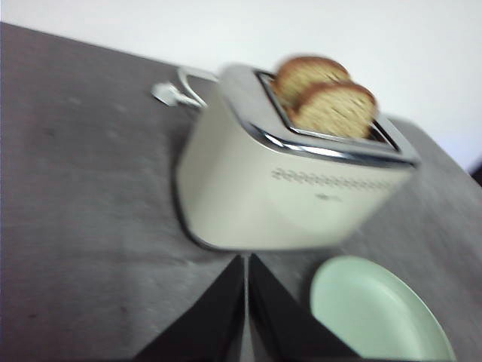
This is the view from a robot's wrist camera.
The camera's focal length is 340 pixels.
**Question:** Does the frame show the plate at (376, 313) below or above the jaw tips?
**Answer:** Below

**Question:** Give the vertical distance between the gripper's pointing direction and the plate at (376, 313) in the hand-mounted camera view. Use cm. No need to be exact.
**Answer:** down 25

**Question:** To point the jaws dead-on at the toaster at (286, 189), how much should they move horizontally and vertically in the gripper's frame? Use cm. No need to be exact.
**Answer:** right 4, down 6

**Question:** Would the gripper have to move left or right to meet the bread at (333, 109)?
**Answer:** right

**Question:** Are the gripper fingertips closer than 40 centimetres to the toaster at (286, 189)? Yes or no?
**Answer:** Yes

